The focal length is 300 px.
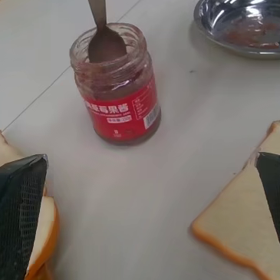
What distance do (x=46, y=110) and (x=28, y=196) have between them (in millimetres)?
221

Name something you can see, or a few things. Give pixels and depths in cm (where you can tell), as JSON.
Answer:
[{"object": "round steel dish", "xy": [273, 12], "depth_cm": 32.7}, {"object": "small glass jar", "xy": [116, 89]}, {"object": "spoon", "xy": [100, 28], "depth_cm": 19.5}]

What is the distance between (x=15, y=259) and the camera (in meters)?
0.071

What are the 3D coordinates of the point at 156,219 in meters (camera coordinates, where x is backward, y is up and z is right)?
(-0.205, -0.054, 0.011)

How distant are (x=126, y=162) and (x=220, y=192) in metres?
0.077

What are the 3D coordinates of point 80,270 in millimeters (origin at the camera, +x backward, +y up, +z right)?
(-190, -83, -38)

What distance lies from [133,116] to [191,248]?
9.6 centimetres

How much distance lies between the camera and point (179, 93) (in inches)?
10.96

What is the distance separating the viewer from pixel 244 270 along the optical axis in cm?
17.7

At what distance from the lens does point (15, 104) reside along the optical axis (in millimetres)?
305

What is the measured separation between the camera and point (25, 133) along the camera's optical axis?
10.86 inches

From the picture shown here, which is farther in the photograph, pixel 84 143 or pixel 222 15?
pixel 222 15

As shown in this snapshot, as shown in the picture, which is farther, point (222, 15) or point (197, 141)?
point (222, 15)

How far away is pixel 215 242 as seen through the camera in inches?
6.94

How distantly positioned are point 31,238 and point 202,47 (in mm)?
280

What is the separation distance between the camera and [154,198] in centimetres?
21.5

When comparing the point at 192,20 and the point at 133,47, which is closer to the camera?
the point at 133,47

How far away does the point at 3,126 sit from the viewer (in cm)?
28.6
